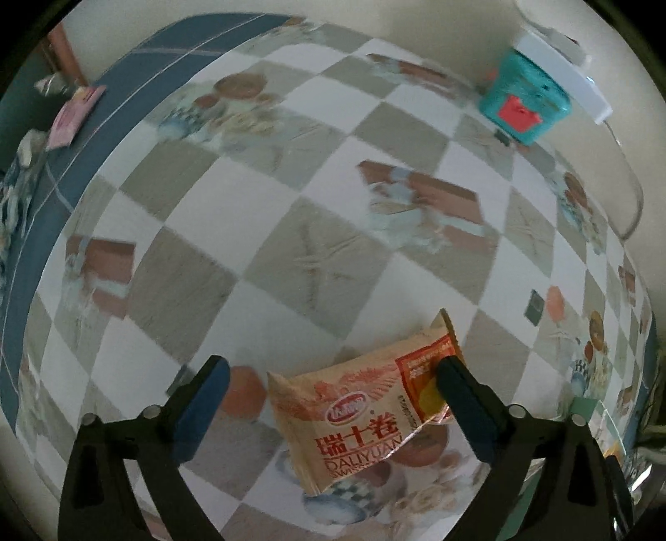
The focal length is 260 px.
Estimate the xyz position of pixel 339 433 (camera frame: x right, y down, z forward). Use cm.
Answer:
(0.3, 6.3, 9.6)

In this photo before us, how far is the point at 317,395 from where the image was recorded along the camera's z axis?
10.3cm

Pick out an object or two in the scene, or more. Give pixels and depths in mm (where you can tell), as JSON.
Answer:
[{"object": "orange Swiss-roll packet", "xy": [357, 417], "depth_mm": 98}, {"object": "pink packet", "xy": [74, 112]}, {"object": "teal box", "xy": [520, 104]}]

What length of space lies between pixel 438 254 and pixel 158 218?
18.2 cm

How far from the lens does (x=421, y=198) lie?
0.156m

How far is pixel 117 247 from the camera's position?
0.128 meters

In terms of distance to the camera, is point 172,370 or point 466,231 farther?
point 466,231

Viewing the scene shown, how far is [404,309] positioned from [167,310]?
138 millimetres

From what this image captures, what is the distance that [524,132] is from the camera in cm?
17.5

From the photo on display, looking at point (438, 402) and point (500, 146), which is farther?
point (500, 146)

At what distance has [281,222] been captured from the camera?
143mm

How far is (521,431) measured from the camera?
0.053 meters

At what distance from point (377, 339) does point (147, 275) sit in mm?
144

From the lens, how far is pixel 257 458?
11.6cm

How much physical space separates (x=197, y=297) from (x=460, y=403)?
13.9 centimetres

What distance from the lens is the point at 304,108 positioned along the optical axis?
0.532 feet

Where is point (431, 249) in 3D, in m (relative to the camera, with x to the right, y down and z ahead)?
(0.062, -0.023, 0.150)

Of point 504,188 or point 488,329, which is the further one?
point 504,188
